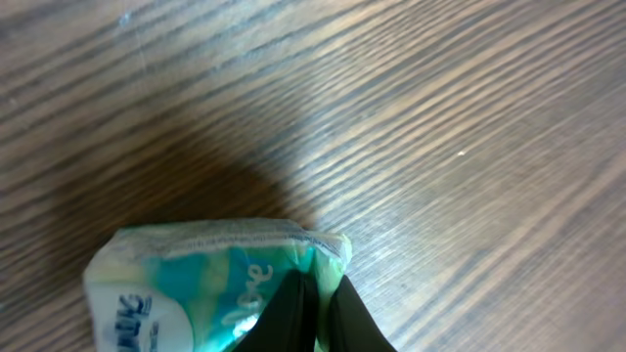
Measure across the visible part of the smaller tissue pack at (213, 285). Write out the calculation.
True size ~ 6.7 cm
Opposite edges: (86, 290), (338, 281)
Size in pixels = sqrt((338 - 86)**2 + (290 - 281)**2) = 252 px
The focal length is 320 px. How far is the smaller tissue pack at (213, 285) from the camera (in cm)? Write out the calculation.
Distance from the camera = focal length * true size / size in pixels = 320 * 6.7 / 252 = 8.5 cm
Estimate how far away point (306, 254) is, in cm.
8.6
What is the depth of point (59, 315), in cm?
10.1
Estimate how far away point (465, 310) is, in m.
0.147
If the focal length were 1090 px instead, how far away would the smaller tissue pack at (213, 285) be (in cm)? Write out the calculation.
Distance from the camera = focal length * true size / size in pixels = 1090 * 6.7 / 252 = 29.0 cm
